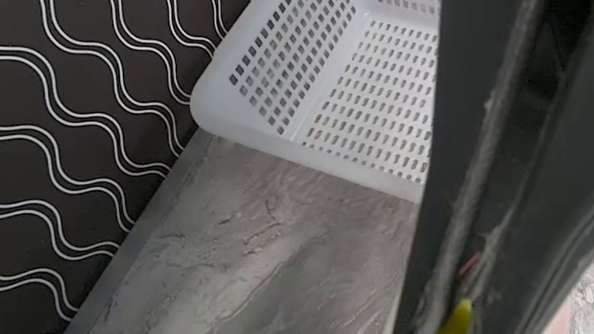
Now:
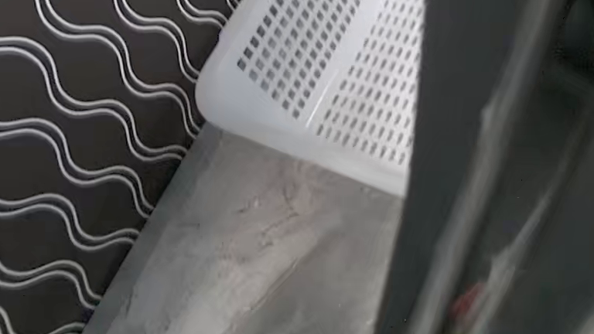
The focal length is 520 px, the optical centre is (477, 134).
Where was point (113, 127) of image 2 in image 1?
[102, 141]
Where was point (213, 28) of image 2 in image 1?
[202, 52]
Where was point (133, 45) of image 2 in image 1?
[127, 63]
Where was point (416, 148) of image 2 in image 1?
moved
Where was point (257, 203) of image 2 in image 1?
[240, 215]
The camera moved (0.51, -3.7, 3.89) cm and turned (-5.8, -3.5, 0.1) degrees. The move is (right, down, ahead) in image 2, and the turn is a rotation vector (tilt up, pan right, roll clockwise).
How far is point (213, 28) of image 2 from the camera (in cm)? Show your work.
Match in image 1: (202, 52)
Lens distortion: small, but non-square pixels can throw off triangulation
Depth ≈ 52.3 cm
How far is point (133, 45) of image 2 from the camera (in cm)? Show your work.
Match in image 1: (127, 63)
Lens distortion: small, but non-square pixels can throw off triangulation
Depth ≈ 44.9 cm
